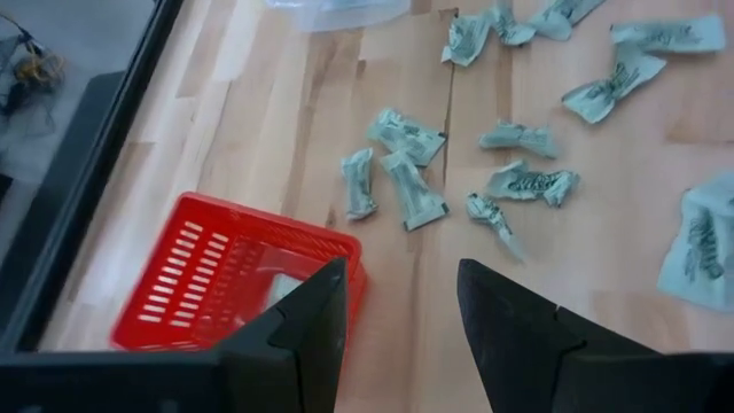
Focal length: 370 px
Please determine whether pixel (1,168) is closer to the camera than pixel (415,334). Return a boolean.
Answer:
False
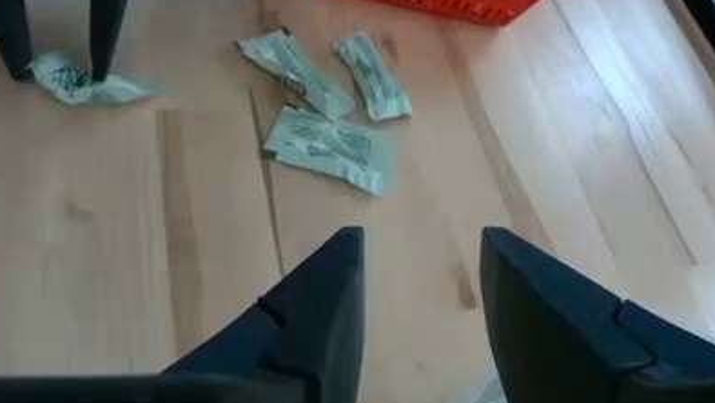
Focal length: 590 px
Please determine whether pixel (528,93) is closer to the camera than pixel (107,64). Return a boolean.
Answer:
False
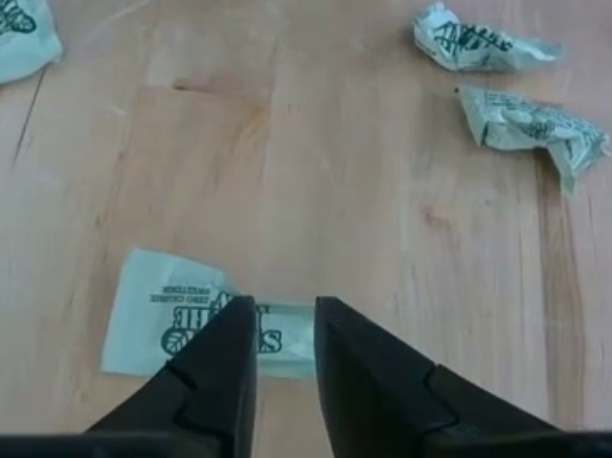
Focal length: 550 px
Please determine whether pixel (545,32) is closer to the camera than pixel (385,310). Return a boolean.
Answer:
False
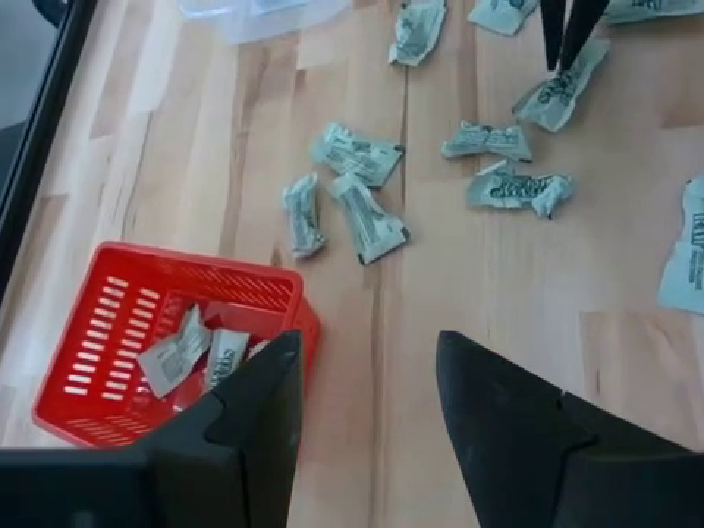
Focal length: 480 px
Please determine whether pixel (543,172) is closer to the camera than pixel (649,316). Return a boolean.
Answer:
False
